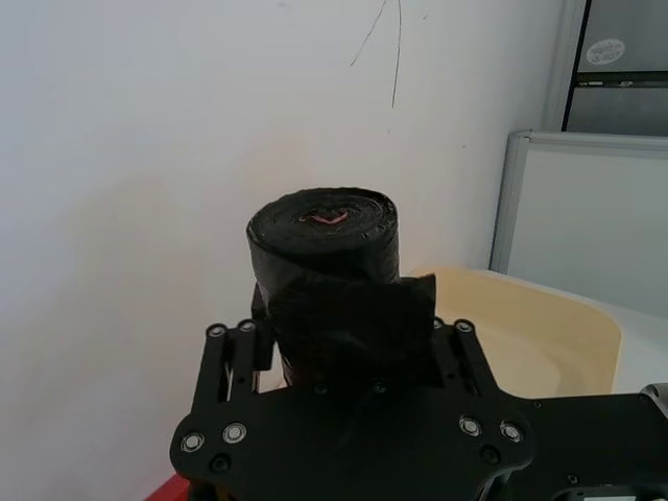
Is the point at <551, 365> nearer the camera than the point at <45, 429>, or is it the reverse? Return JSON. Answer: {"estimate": "point at <45, 429>"}
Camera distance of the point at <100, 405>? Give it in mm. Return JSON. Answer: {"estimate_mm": 261}
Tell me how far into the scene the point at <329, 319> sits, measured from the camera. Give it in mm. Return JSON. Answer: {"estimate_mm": 116}
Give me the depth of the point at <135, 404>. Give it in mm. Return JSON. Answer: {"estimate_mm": 283}
